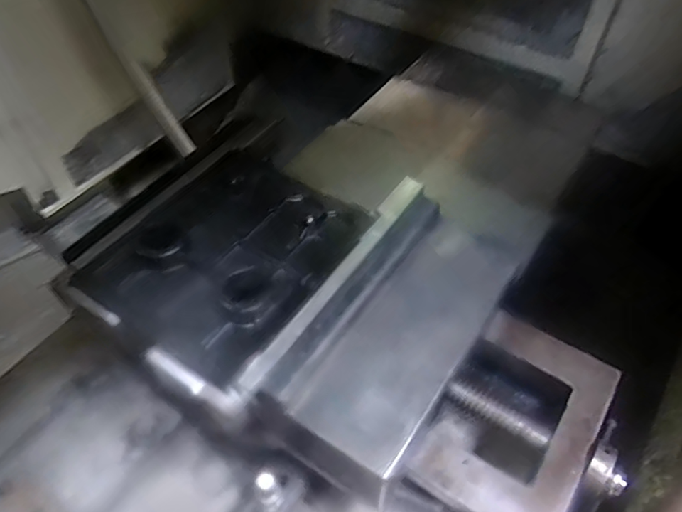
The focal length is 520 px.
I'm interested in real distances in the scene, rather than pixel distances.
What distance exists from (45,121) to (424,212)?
1109 millimetres

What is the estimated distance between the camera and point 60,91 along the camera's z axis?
4.221ft

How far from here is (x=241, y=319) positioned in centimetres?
48.9

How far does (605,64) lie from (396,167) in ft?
2.018

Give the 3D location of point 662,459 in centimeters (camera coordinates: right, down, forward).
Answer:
(50.5, 32.0, 83.1)

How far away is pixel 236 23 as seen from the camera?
1.644 metres

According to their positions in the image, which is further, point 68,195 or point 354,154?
point 68,195

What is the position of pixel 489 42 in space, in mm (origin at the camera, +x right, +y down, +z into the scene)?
(394, -566, 1430)

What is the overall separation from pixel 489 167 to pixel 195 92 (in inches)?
38.87

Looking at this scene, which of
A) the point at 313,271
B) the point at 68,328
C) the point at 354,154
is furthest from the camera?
the point at 354,154

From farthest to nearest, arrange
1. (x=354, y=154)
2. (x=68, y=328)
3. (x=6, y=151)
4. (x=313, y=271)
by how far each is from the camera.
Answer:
(x=6, y=151), (x=354, y=154), (x=68, y=328), (x=313, y=271)

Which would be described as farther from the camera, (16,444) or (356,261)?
(16,444)

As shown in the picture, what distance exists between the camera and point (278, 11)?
1599 millimetres

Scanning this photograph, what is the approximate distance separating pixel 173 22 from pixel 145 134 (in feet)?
1.286

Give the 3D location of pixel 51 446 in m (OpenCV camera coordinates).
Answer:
(-0.351, 0.230, 0.616)

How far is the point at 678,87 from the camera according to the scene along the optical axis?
1206mm

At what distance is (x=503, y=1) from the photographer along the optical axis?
53.00 inches

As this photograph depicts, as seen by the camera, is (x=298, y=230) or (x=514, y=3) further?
(x=514, y=3)

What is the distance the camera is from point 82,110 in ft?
4.447

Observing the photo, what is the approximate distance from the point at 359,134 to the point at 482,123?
412 mm

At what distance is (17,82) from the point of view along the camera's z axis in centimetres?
119.0

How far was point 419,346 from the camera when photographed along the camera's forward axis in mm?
507

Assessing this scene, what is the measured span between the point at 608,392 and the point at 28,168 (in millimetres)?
1360
